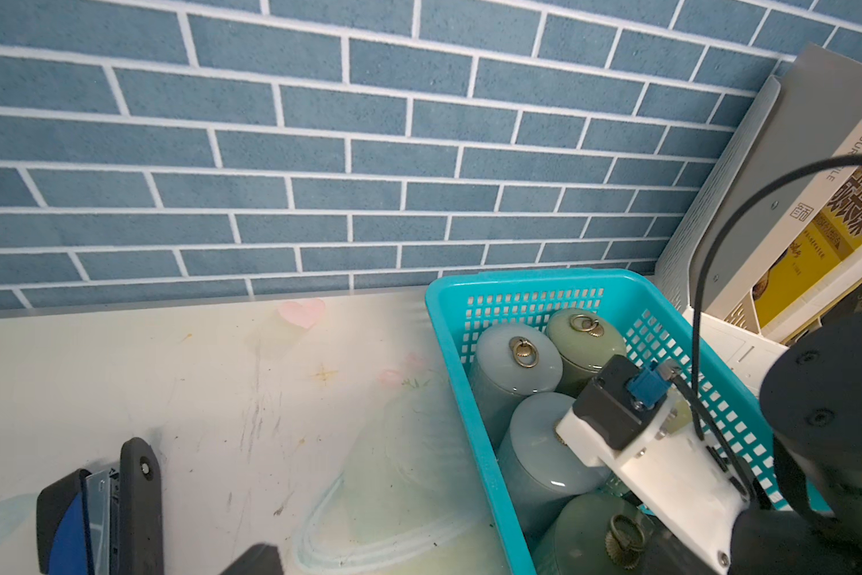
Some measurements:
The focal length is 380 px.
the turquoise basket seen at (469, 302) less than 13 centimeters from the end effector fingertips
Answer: No.
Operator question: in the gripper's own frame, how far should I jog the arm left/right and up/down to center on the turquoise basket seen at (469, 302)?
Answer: Right: 0.7 centimeters, down: 6.5 centimeters.
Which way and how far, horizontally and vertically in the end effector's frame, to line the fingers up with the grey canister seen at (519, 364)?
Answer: Right: 4.7 centimeters, down: 8.6 centimeters.
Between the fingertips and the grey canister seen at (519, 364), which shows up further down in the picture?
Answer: The fingertips.
